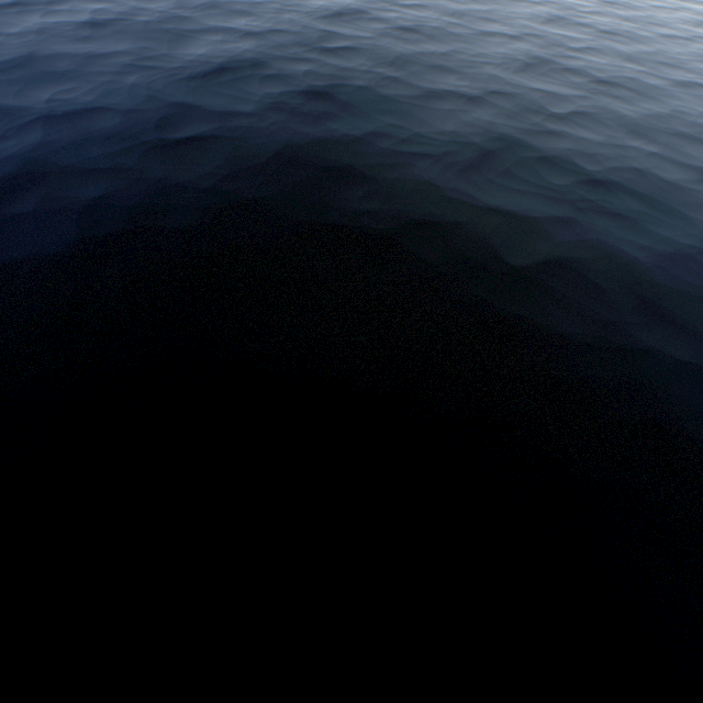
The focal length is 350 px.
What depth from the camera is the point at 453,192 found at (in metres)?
19.3

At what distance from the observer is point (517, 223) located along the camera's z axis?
722 inches

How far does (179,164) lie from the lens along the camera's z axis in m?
18.3

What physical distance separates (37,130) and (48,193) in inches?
245

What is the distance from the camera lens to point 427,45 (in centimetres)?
3366

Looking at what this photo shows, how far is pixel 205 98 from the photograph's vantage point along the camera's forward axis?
898 inches

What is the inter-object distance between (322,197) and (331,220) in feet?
6.32

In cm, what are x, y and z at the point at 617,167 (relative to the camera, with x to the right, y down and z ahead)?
(1749, -1208, 2308)

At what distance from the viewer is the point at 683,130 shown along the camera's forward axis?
28.0m

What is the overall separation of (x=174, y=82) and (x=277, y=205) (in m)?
15.1

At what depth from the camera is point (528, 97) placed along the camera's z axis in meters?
28.6

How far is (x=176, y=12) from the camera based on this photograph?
31.7 metres

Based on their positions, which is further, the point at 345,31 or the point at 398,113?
the point at 345,31

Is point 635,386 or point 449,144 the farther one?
point 449,144

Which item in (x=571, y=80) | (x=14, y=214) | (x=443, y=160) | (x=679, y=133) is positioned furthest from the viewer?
(x=571, y=80)

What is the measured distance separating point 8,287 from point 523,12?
62.9 m

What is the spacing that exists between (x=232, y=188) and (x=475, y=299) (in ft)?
42.5

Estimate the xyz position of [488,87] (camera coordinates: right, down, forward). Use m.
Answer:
(11.26, -21.75, 28.94)

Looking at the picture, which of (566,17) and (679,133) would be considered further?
(566,17)

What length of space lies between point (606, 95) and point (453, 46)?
48.7 feet

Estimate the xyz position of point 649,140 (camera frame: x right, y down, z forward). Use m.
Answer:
(22.27, -15.79, 26.25)

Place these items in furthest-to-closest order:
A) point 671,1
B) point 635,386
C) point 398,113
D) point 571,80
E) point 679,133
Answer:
point 671,1
point 571,80
point 679,133
point 398,113
point 635,386

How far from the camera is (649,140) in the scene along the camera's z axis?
26.2 m
